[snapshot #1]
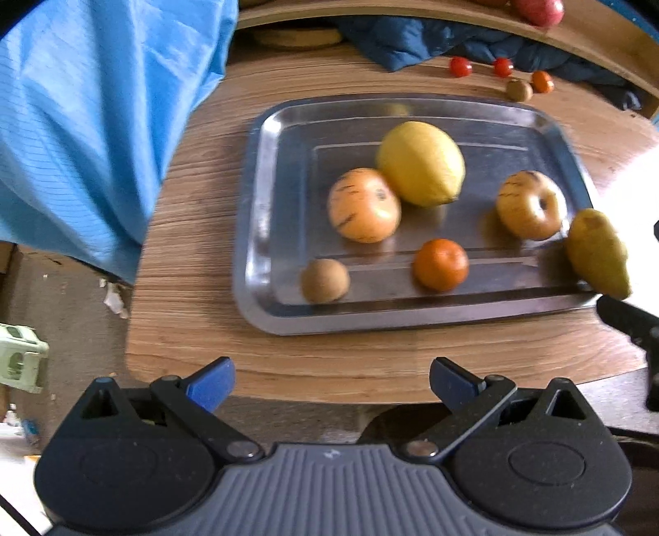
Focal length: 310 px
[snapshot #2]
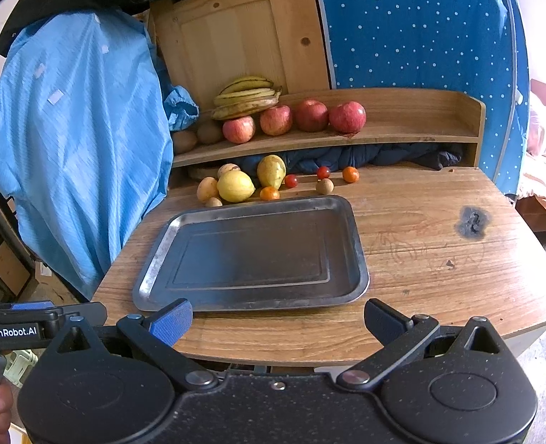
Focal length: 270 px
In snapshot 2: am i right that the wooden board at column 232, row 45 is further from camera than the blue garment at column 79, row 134 yep
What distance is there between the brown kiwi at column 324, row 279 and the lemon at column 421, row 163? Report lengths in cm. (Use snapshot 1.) 9.5 centimetres
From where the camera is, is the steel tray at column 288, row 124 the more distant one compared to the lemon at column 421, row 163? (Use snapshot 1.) yep
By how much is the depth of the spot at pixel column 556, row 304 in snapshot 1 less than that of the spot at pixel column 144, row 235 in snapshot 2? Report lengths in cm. 28.6 centimetres
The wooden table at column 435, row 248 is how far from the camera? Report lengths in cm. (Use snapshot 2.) 30.7 centimetres
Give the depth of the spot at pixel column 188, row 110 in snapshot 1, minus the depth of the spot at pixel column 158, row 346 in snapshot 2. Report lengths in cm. 17.8 centimetres
